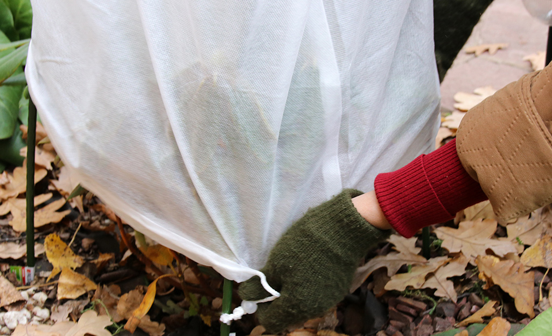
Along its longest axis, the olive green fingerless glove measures 7.9 inches.
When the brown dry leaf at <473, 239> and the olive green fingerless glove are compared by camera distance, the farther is the brown dry leaf.
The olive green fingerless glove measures 4.2 inches across.
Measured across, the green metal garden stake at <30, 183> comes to 0.4 inches.
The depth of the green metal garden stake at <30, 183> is 40.2 inches.
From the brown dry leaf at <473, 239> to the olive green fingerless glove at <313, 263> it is 13.3 inches.
